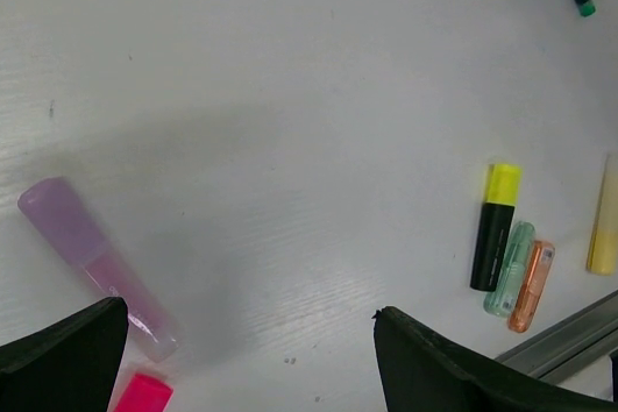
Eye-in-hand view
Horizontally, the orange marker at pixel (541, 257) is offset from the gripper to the right.
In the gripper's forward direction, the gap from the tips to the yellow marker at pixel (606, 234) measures 8.7 inches.
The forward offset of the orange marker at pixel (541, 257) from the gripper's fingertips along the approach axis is 7.0 inches.
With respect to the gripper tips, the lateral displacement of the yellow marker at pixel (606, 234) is 13.2 inches to the right.
